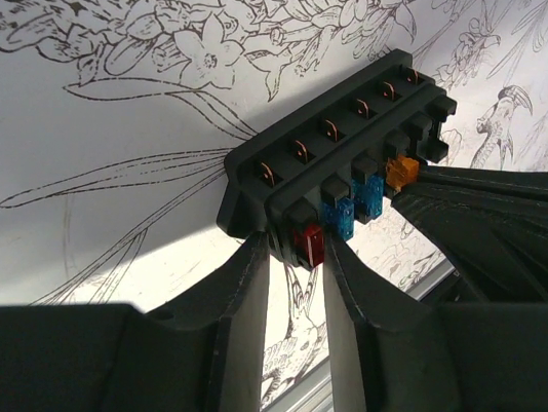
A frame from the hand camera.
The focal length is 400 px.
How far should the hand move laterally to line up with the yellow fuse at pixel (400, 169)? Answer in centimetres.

right: 4.4 cm

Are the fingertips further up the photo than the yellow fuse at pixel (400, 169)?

no

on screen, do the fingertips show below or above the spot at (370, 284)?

above

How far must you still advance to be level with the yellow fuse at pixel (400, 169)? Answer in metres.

around 0.021 m

